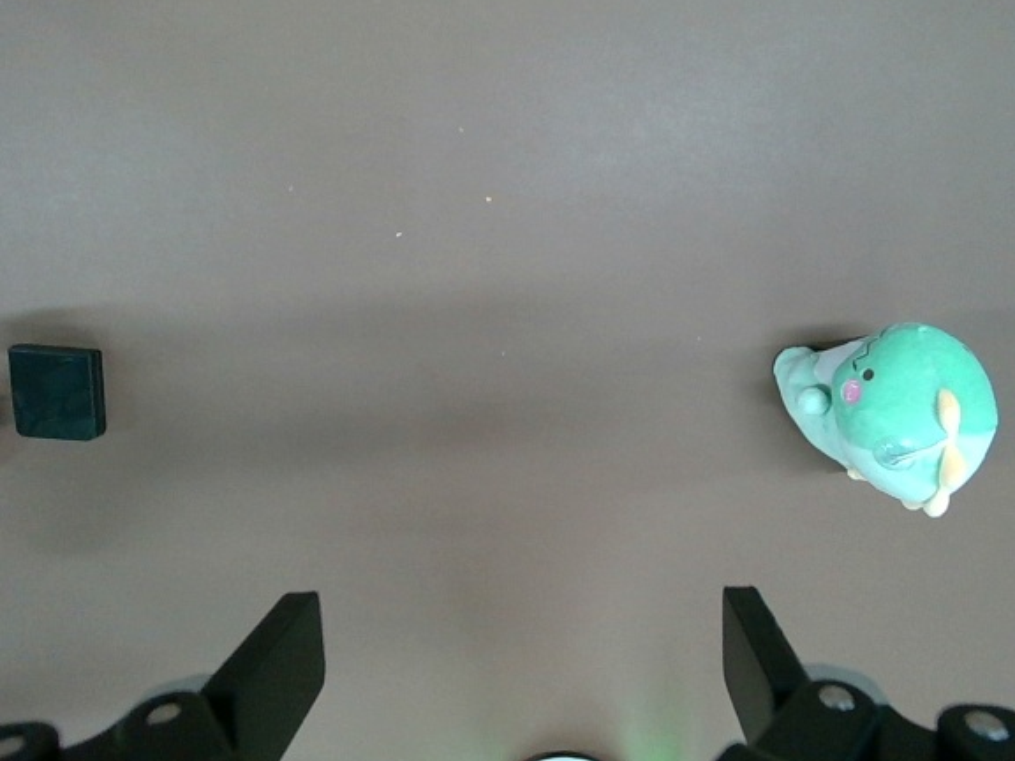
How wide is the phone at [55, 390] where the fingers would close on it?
3.0in.
